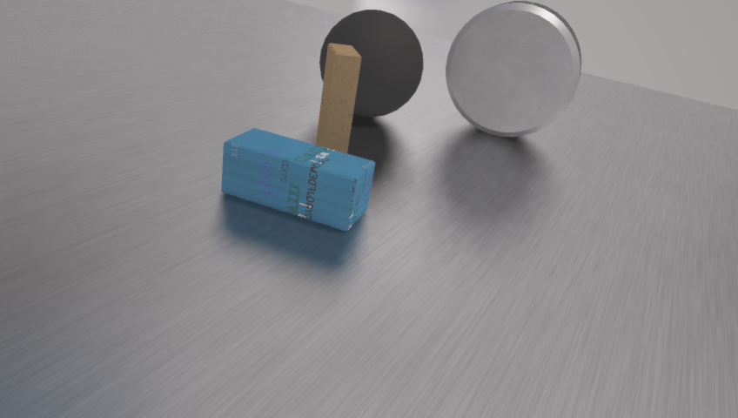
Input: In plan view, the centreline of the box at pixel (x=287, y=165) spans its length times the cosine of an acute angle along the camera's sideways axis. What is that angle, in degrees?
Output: roughly 20°
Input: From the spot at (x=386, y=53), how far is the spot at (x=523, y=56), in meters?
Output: roughly 0.089 m
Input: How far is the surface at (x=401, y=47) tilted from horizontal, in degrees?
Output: roughly 59°
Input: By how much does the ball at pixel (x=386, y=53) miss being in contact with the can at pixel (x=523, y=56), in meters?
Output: roughly 0.018 m
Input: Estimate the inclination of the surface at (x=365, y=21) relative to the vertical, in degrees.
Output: roughly 57°
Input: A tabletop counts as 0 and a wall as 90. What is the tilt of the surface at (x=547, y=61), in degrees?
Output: roughly 90°
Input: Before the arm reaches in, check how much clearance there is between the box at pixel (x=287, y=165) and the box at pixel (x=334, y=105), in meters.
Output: roughly 0.016 m
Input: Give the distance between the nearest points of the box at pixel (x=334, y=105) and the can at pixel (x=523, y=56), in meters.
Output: roughly 0.125 m
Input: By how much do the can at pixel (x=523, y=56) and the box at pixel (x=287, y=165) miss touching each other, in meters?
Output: roughly 0.162 m
